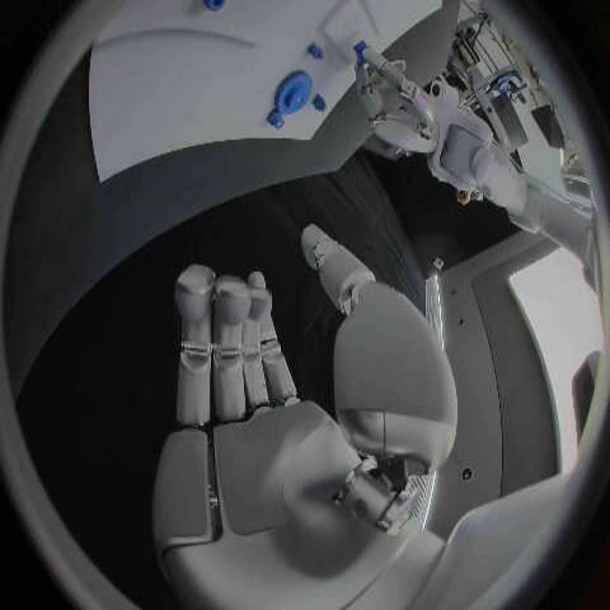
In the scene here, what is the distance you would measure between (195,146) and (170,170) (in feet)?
0.126

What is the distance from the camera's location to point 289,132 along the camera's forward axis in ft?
0.853

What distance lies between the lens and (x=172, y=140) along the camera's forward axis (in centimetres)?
11.8

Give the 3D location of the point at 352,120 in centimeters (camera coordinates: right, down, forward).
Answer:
(15.0, -42.0, 36.6)

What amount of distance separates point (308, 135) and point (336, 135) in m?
0.159

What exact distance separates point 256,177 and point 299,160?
0.151 meters

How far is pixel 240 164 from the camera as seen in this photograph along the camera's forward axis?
10.04 inches

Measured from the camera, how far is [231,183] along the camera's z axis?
28.3cm

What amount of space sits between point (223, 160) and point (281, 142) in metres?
0.131

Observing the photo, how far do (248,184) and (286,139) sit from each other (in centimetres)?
11.4

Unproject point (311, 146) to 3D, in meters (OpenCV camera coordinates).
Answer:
(0.032, -0.333, 0.379)

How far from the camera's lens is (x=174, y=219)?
22.9cm

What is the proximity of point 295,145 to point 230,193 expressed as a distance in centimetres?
16.9

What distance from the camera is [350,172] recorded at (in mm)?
1689

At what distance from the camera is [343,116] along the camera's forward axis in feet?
1.062

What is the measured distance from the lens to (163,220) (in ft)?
0.675

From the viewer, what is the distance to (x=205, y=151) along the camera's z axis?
0.568 ft

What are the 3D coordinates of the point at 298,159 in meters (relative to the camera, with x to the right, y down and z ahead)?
(-0.005, -0.307, 0.392)
